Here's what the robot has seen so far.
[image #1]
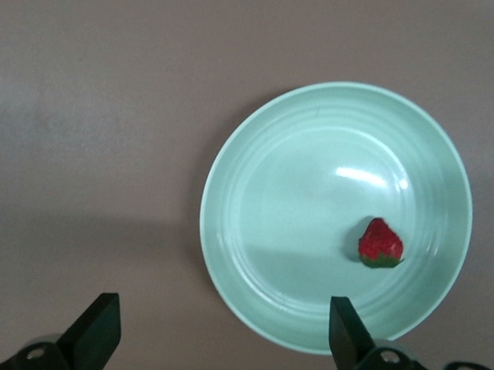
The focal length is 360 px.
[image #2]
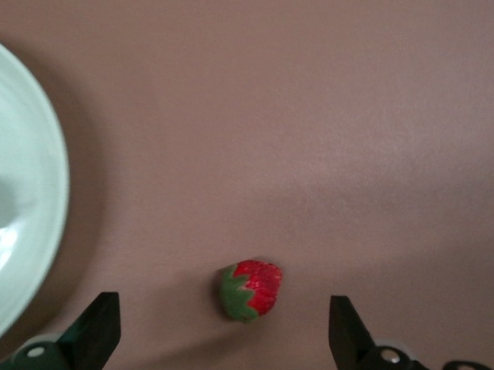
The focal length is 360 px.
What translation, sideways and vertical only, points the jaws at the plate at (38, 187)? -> In the plane at right angles to the fingers, the tool must move to align with the plate at (38, 187) by 0.103m left and 0.056m up.
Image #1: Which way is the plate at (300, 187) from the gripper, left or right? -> To grasp the plate at (300, 187), the jaws have to slide right.
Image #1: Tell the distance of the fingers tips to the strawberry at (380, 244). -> The separation between the fingertips and the strawberry at (380, 244) measures 0.138m.
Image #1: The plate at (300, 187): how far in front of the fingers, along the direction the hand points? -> The along-axis distance from the fingertips to the plate at (300, 187) works out to 0.112m.
